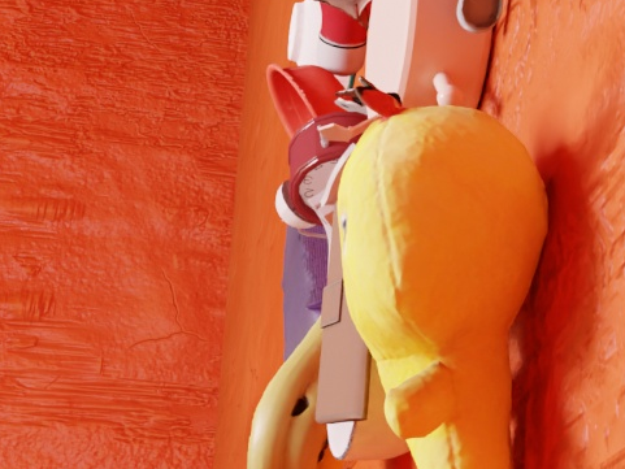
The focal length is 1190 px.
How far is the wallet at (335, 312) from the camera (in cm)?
61.4
